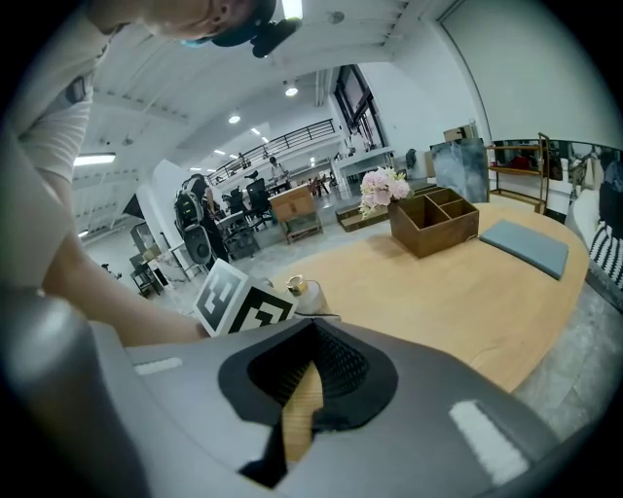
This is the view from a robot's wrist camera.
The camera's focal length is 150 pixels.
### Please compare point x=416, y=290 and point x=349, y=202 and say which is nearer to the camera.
Pretty sure it's point x=416, y=290.

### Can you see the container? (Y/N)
Y.

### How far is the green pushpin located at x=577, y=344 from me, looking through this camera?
I'd need a view that shows the green pushpin, and this one doesn't.

